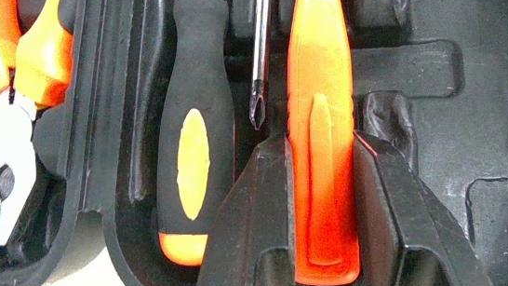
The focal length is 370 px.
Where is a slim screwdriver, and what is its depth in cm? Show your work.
Position in the image: (320, 124)
Endpoints: (287, 101), (352, 98)
Span in pixels = √((352 - 287)² + (101 - 98)²) = 65 px
Physical span ≈ 1.6 cm
Distance from the camera = focal length · physical span / span in pixels = 370 · 1.6 / 65 = 9.1 cm
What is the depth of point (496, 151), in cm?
10.5
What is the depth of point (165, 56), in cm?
11.2
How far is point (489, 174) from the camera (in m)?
0.104
